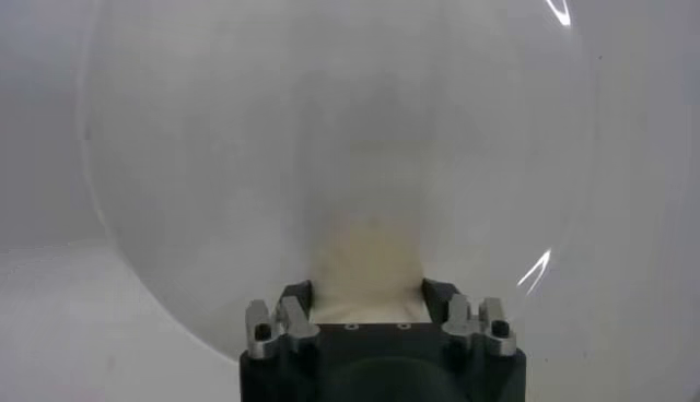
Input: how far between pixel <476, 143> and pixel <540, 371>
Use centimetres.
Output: 20.0 cm.
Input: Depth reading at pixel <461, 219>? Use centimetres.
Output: 25.7 cm.
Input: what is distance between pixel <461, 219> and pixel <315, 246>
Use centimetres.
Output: 10.5 cm.
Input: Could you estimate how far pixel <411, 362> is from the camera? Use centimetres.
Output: 13.8 cm.
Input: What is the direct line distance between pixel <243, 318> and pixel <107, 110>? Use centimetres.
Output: 13.8 cm.
